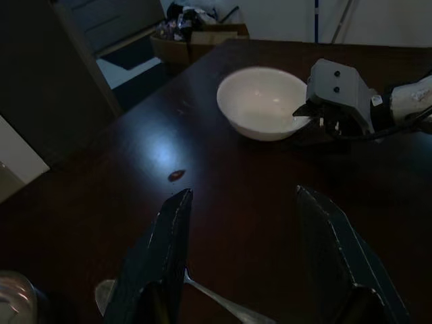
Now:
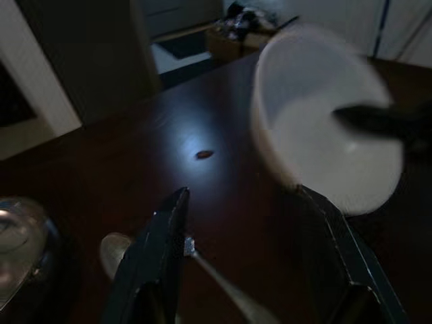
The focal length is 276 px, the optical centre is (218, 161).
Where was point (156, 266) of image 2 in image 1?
on the gripper
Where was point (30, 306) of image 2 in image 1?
out of view
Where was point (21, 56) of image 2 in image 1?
out of view
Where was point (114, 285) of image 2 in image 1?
on the gripper
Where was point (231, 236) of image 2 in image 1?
[221, 251]
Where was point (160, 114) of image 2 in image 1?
[125, 140]
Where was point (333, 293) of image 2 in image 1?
on the gripper
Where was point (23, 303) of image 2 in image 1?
out of view
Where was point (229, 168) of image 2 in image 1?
[204, 183]
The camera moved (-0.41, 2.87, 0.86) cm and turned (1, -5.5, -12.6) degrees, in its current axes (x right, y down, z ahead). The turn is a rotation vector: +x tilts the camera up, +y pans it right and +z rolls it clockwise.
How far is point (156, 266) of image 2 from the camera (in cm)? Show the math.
Same point in image 1: it moves with the camera, so can't triangulate
Depth ≈ 7.1 cm
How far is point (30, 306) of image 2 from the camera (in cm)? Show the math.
Same point in image 1: out of view, so can't triangulate
Depth ≈ 22.1 cm
